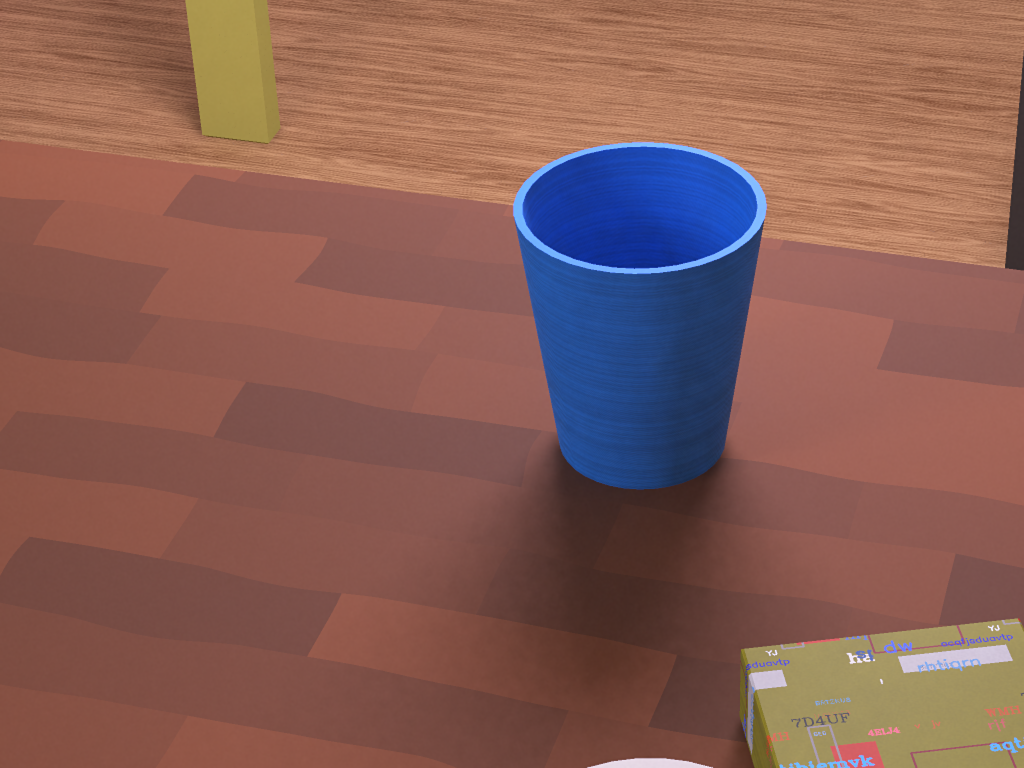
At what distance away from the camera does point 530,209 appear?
2.794ft

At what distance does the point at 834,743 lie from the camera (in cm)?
72.2

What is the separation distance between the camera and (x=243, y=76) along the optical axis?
2.91 metres

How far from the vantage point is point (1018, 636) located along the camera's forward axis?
0.76 meters

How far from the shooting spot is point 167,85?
10.146 feet

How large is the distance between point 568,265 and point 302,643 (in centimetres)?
14.9

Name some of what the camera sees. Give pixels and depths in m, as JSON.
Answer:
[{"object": "cup", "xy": [644, 326], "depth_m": 0.819}]

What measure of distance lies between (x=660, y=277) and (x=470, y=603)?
123mm

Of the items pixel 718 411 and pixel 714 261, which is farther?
pixel 718 411

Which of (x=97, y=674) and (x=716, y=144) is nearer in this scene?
(x=97, y=674)

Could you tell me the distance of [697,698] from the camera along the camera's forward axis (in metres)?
0.78

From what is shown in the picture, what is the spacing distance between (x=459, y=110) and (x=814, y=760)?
7.681 feet

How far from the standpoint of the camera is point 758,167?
2875 millimetres

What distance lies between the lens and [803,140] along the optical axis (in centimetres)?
292.2

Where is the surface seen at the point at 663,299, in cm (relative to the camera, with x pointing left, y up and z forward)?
(-4.9, 2.7, 81.2)

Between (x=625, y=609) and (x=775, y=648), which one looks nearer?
(x=775, y=648)

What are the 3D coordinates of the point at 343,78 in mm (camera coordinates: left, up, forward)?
(206, 374, 3090)

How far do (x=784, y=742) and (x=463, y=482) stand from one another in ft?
0.63
